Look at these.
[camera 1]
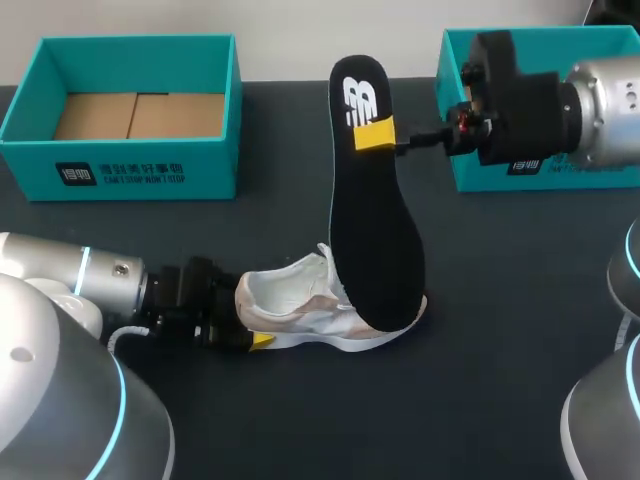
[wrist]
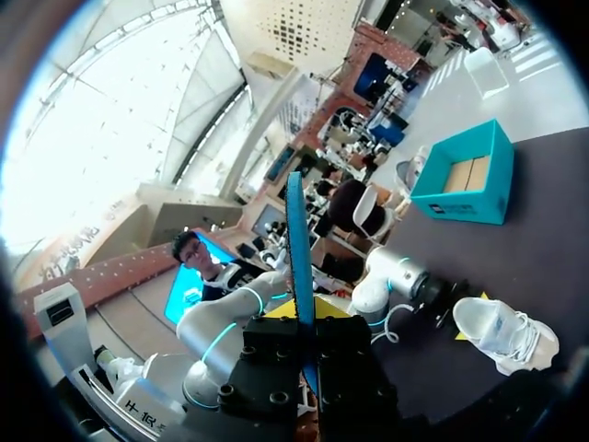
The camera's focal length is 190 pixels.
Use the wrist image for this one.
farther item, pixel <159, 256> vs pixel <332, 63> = Pixel <332, 63>.
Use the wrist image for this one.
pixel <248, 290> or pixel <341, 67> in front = Pixel <248, 290>.
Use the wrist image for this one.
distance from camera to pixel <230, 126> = 647 cm.
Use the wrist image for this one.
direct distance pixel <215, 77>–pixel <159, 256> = 604 cm.
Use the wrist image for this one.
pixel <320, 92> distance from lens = 562 cm.
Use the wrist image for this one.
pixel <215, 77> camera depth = 470 cm.
